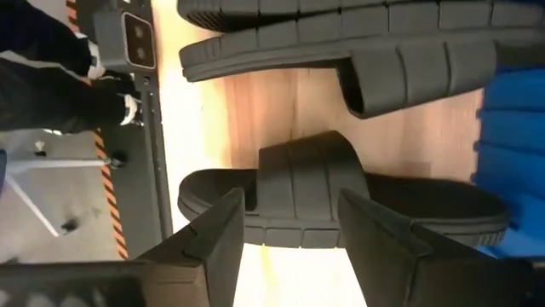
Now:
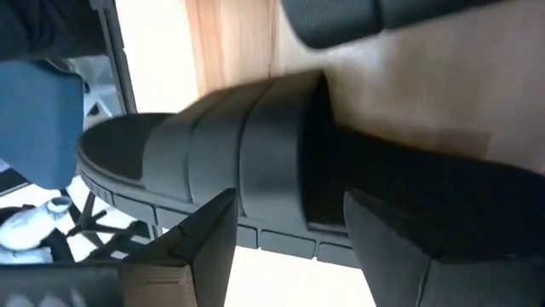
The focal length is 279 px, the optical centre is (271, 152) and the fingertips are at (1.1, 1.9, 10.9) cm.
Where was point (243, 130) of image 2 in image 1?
[327, 169]
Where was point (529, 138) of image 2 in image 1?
[451, 163]
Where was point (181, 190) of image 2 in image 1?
[290, 214]
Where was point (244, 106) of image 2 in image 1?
[315, 156]
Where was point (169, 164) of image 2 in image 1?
[280, 196]
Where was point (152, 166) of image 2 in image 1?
[267, 199]
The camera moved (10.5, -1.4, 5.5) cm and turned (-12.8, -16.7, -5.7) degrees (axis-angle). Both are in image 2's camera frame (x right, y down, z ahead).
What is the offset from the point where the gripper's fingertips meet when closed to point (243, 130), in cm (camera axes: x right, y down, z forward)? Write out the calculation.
In image 1: (327, 169)
Lens distortion: small
Corrected for the turn = (327, 169) rotated by (12.8, 16.7, 5.7) degrees = (422, 115)
Parallax in x = 422 - 243 = 179 px
Pixels from centre = 422 - 271 = 151 px
Depth = (focal length * move right - pixels from centre * move ahead) / parallax = (279 * 10.5 - 151 * 5.5) / 179 = (2929.5 - 830.5) / 179 = 2099 / 179 = 11.7 cm
Right of the camera = (x - centre x) * depth / focal length = (243 - 271) * 11.7 / 279 = -1.2 cm
Down from the camera = (y - centre y) * depth / focal length = (130 - 152) * 11.7 / 279 = -0.9 cm
Offset = (right, down, depth) - fingertips = (-1.2, -0.9, 11.7) - (1.1, 1.9, 10.9) = (-2.3, -2.8, 0.8) cm
Would the fingertips close on that exact spot? no
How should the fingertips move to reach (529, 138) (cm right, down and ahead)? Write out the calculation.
In image 1: (451, 163)
Lens distortion: small
Corrected for the turn = (451, 163) rotated by (12.8, 16.7, 5.7) degrees = (602, 122)
Parallax in x = 602 - 529 = 73 px
Pixels from centre = 602 - 271 = 331 px
Depth = (focal length * move right - pixels from centre * move ahead) / parallax = (279 * 10.5 - 331 * 5.5) / 73 = (2929.5 - 1820.5) / 73 = 1109 / 73 = 15.2 cm
Right of the camera ~ 14.3 cm
Down from the camera ~ -0.8 cm
Offset = (right, down, depth) - fingertips = (14.3, -0.8, 15.2) - (1.1, 1.9, 10.9) = (13.2, -2.7, 4.3) cm
Would the fingertips close on that exact spot? no
